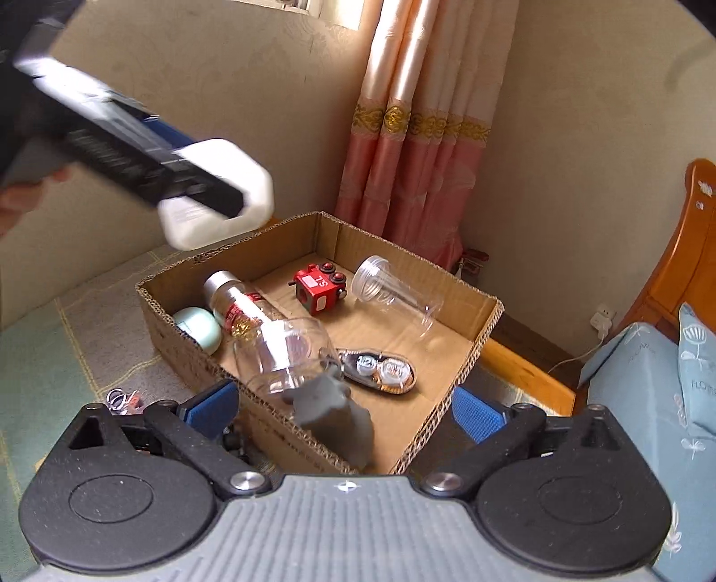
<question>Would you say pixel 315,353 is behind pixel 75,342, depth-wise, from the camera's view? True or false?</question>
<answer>False.</answer>
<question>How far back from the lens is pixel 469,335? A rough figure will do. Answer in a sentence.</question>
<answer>The photo places pixel 469,335 at a depth of 36 centimeters.</answer>
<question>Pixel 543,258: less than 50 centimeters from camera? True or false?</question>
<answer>False.</answer>
